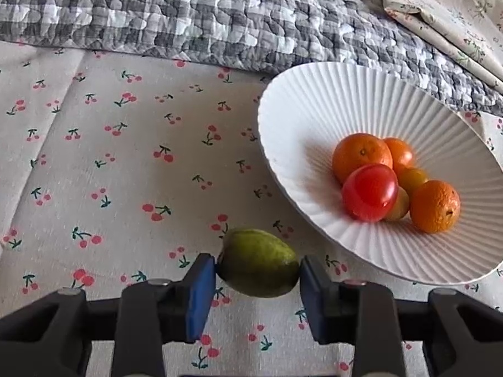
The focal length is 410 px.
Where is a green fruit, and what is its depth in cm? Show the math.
Pixel: (258, 263)
Edge pixels: (254, 297), (263, 230)
Size in pixels = √((263 - 254)² + (297 - 230)²) = 68 px
Real size ≈ 2.5 cm
Distance = focal length × real size / size in pixels = 410 × 2.5 / 68 = 15.1 cm
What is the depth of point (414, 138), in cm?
34.2
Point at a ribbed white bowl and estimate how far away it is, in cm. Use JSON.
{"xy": [319, 105], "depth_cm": 32.4}
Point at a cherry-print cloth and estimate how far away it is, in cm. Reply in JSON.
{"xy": [42, 182], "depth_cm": 23.8}
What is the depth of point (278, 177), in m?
0.236
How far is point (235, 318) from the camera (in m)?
0.212
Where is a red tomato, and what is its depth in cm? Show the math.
Pixel: (369, 192)
Edge pixels: (370, 164), (370, 222)
Size in pixels = 222 - 164 = 58 px
Real size ≈ 3.7 cm
Distance = focal length × real size / size in pixels = 410 × 3.7 / 58 = 26.2 cm
